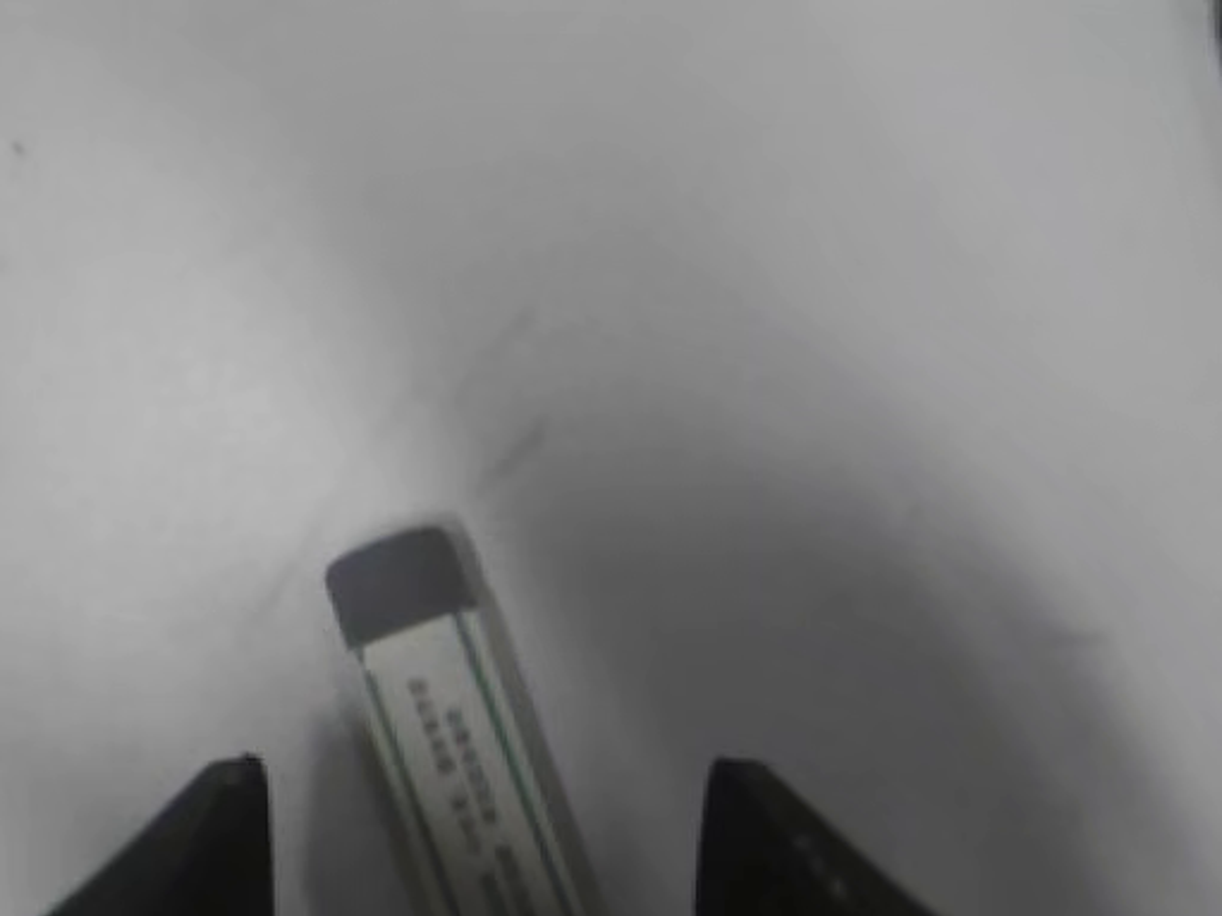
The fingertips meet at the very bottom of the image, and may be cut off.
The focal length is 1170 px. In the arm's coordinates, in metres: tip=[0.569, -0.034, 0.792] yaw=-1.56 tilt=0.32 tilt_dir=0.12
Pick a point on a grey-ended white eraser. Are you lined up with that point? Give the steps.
Grey-ended white eraser: pixel (472, 826)
Going straight down, the gripper lands at: (485, 844)
Offset right in the picture ≈ -0.001 m
Offset up in the picture ≈ 0.002 m
Picture right, in the arm's axes = (cos(yaw), sin(yaw)) = (cos(-1.56), sin(-1.56)) = (0.011, -1.000)
Picture up, in the arm's axes = (-sin(yaw), cos(yaw)) = (1.000, 0.011)
Move = offset right × picture right + offset up × picture up = -0.001 × (0.011, -1.000) + 0.002 × (1.000, 0.011) = (0.002, 0.001) m
Goal = tip + move = (0.569, -0.034) + (0.002, 0.001) = (0.571, -0.033) m
Distance to move = √(0.002² + 0.001²) = 0.002 m
Lined up (within 0.02 m)? 0.002 < 0.02, so yes
